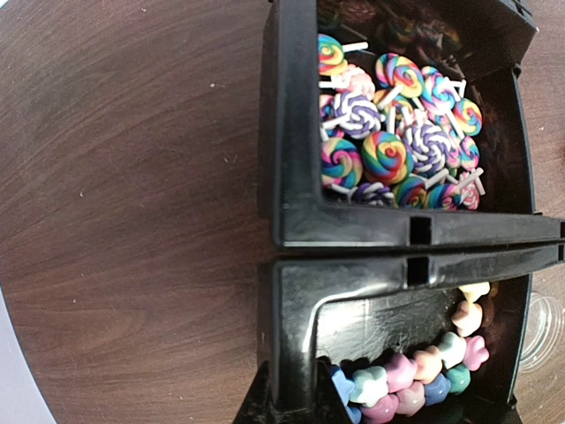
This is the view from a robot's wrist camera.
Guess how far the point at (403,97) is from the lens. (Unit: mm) The camera is 145 millimetres from the point at (403,97).
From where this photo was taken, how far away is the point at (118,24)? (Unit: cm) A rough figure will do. 19 centimetres.
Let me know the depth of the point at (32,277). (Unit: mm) I'd say 194 millimetres.
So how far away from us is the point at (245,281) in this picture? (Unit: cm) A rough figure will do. Approximately 19 centimetres.
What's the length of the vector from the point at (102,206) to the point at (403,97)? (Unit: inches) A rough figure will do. 8 inches
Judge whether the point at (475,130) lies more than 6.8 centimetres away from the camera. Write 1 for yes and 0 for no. 1
